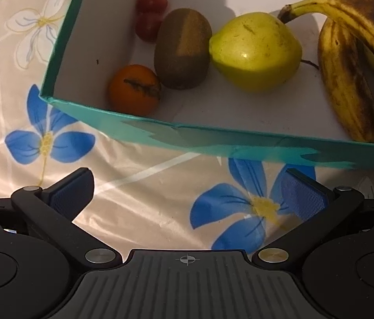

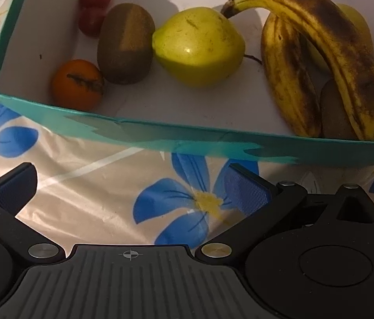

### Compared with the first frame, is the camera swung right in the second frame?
Yes.

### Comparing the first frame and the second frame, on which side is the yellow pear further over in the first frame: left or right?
Right.

